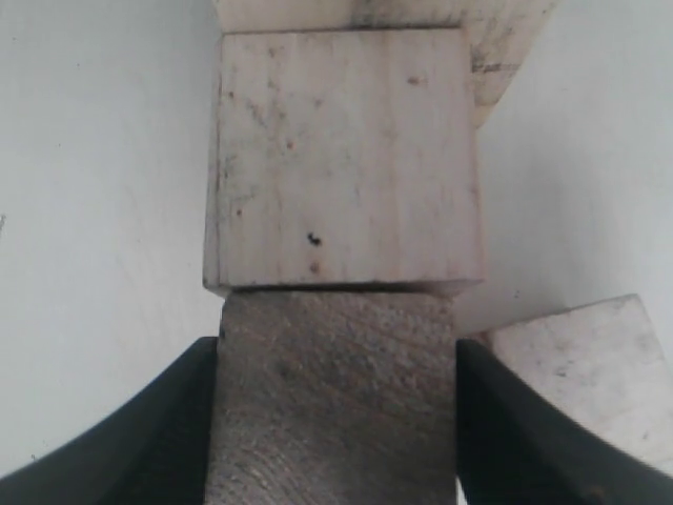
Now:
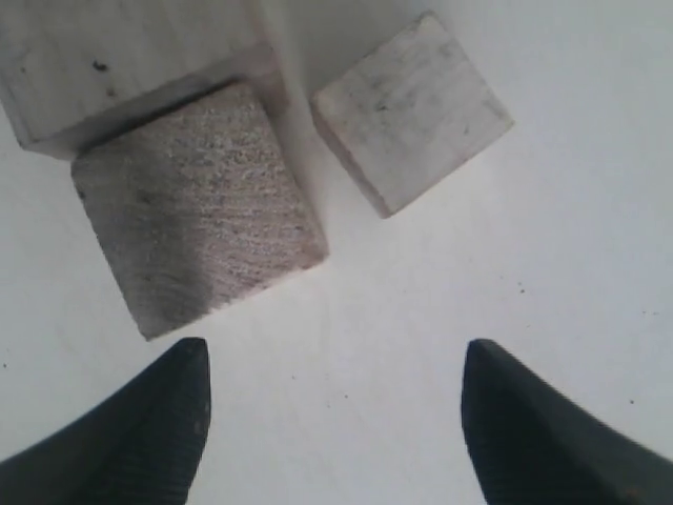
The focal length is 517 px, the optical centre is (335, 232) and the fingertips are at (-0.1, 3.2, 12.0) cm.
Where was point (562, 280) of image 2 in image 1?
out of view
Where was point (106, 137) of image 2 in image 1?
[278, 288]
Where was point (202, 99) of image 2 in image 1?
[394, 294]
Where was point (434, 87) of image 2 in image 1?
[622, 375]
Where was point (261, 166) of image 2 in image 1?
[428, 402]
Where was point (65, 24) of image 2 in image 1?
[297, 188]
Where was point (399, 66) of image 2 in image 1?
[591, 338]
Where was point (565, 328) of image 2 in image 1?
out of view
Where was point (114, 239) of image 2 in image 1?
[229, 400]
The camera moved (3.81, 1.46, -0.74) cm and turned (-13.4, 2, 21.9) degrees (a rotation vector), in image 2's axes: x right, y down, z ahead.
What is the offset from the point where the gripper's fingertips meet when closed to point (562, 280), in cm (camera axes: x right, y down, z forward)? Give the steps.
Match in image 1: out of view, so can't triangulate
Depth by eye ≈ 17.0 cm
Right of the camera = (x − centre x) × depth / focal length = (562 − 335) × 17.0 / 517 = 7.5 cm
Down from the camera = (y − centre y) × depth / focal length = (280 − 232) × 17.0 / 517 = 1.6 cm
From the fingertips = (right, down, depth) − fingertips = (7.5, 1.6, 17.0) − (-0.1, 3.2, 12.0) = (7.6, -1.6, 5.0) cm
Between the fingers? no
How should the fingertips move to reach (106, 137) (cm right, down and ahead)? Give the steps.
Match in image 1: (278, 288)
Lens distortion: small
Without the rotation = (278, 288) rotated by (13.4, -2, -21.9) degrees = (262, 190)
Parallax in x = 262 − 106 = 156 px
Pixels from centre = 262 − 335 = -73 px
Depth = (focal length × move right − pixels from centre × move ahead) / parallax = (517 × 3.81 − (-73) × (-0.74)) / 156 = (1969.77 − 54.02) / 156 = 1915.75 / 156 = 12.3 cm
Right of the camera = (x − centre x) × depth / focal length = (106 − 335) × 12.3 / 517 = -5.4 cm
Down from the camera = (y − centre y) × depth / focal length = (137 − 232) × 12.3 / 517 = -2.3 cm
From the fingertips = (right, down, depth) − fingertips = (-5.4, -2.3, 12.3) − (-0.1, 3.2, 12.0) = (-5.3, -5.5, 0.3) cm
Between the fingers? no
